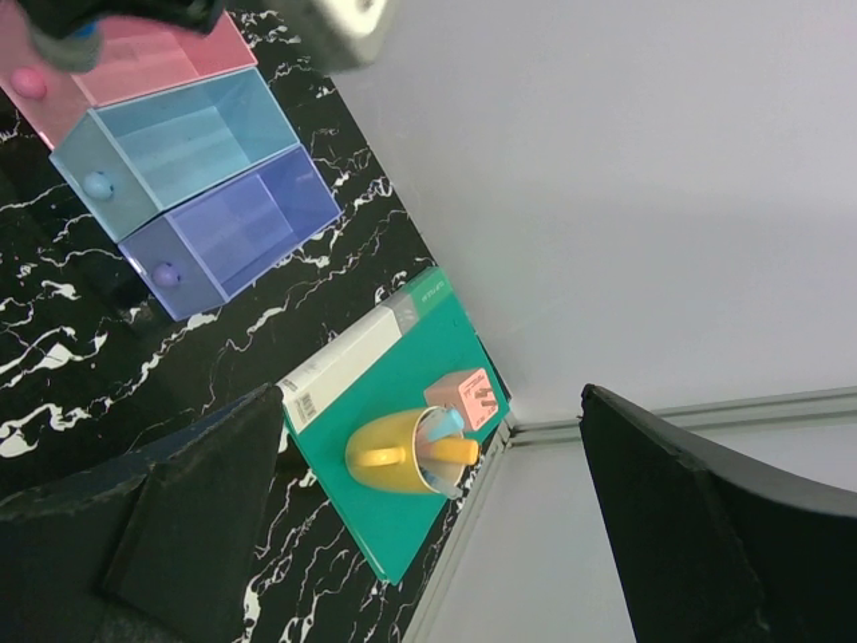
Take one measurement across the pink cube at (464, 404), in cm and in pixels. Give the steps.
Physical span ≈ 7.6 cm
Endpoints: (450, 374), (477, 429)
Apparent span = √((477 - 450)² + (429 - 374)²) = 61 px
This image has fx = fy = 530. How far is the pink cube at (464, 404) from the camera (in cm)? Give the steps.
Distance = focal length × physical span / apparent span = 530 × 7.6 / 61 = 66.0 cm
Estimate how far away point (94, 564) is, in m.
0.068
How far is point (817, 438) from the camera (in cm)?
59.0
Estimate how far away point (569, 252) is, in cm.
64.9
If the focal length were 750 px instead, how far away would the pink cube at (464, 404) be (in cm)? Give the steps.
Distance = focal length × physical span / apparent span = 750 × 7.6 / 61 = 93.4 cm
